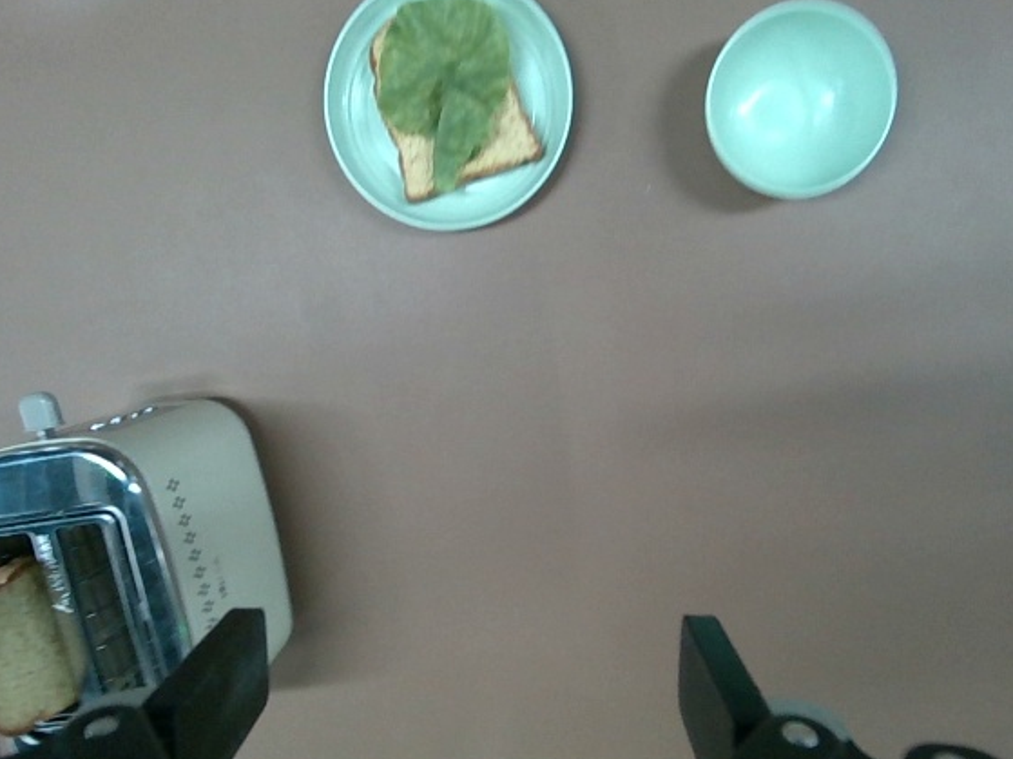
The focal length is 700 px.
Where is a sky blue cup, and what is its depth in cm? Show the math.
Position in the image: (800, 91)
Opposite edges: (705, 98), (896, 98)
Apparent span = 896 − 705 = 191 px
True span ≈ 13.5 cm
Depth = focal length × true span ÷ apparent span = 700 × 13.5 ÷ 191 = 49.5 cm
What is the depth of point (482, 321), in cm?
60.3
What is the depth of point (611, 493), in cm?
61.9
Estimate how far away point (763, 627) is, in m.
0.629
